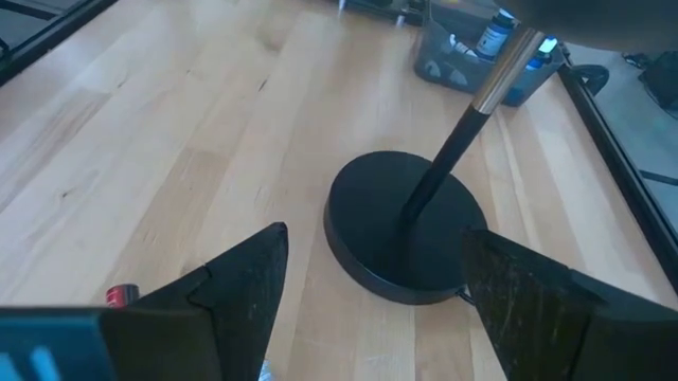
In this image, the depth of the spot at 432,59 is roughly 49 cm.
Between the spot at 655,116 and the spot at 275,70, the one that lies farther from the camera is the spot at 655,116.
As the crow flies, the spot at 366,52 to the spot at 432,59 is 11 cm.
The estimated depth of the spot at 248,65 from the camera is 45 cm.
